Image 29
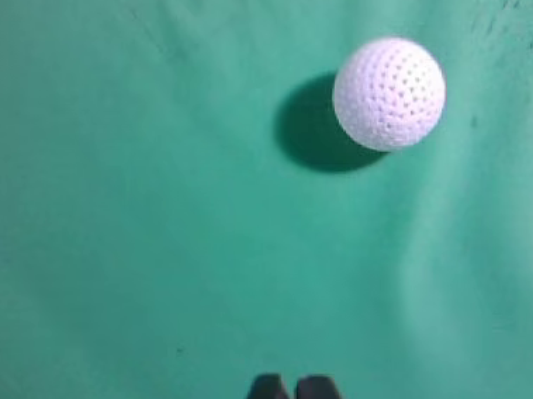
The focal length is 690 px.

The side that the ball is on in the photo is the right.
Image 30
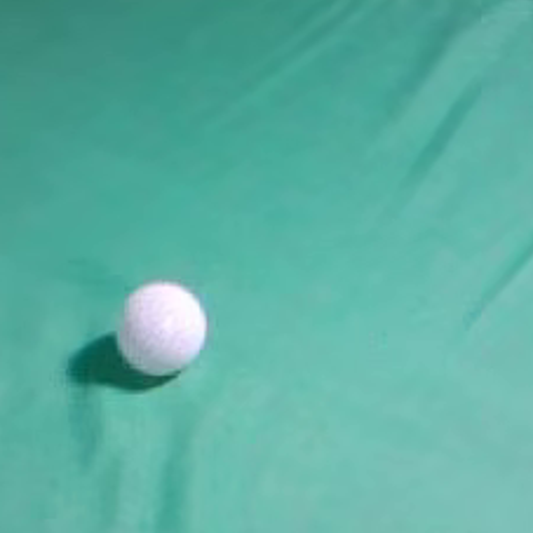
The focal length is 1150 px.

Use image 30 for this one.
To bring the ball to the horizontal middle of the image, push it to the right.
